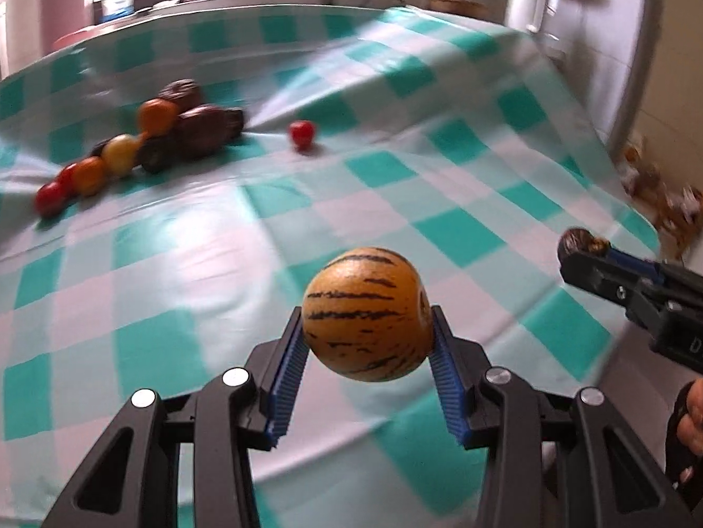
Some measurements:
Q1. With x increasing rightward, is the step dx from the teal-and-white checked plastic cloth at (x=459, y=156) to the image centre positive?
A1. No

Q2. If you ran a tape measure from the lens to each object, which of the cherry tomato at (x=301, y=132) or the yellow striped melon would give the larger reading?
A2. The cherry tomato

